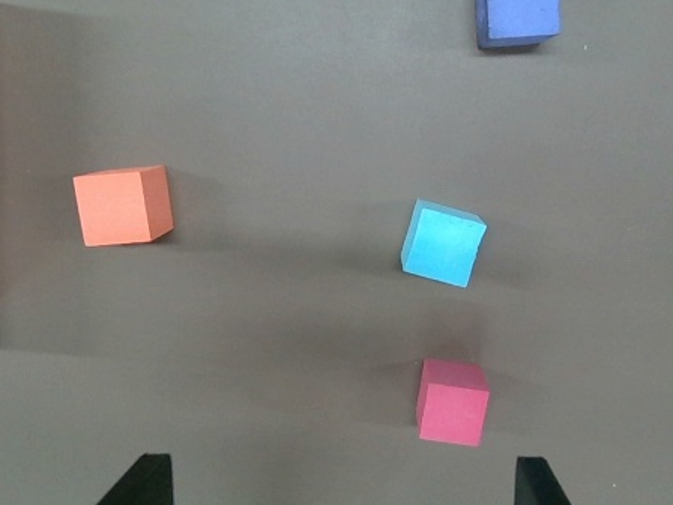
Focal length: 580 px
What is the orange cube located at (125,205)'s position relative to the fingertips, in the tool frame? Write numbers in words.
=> Left: two hundred sixteen millimetres, up: seventy-one millimetres, forward: three hundred fifty millimetres
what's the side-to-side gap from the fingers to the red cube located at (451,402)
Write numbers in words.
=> Right: seventy-four millimetres
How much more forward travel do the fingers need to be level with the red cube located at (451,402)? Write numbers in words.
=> Three hundred seventy-seven millimetres
